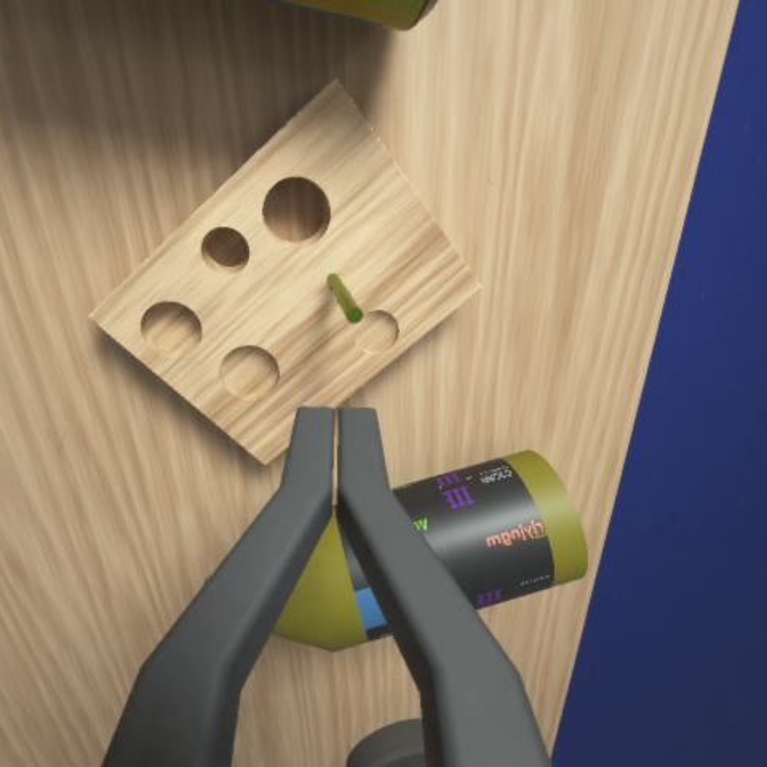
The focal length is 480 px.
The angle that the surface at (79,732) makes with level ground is 0°.
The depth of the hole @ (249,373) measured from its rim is 0.5 cm.
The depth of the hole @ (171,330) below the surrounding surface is 0.8 cm.
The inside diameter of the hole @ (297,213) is 2.4 cm.
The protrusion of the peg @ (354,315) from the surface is 4.8 cm.
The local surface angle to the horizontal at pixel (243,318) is 0°.
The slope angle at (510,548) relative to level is 29°.
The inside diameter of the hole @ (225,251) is 1.7 cm.
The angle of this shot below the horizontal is 62°.
